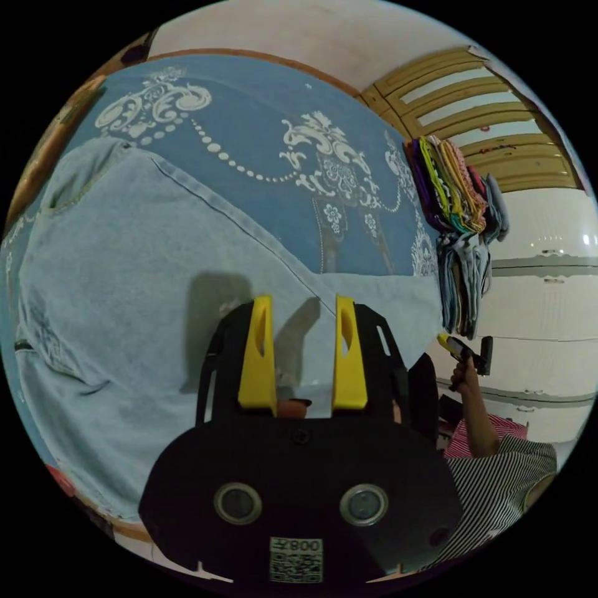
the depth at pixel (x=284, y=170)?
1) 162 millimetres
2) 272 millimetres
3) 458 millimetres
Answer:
2) 272 millimetres
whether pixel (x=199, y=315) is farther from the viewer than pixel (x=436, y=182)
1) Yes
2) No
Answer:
2) No
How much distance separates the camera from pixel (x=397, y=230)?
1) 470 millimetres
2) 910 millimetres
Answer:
1) 470 millimetres
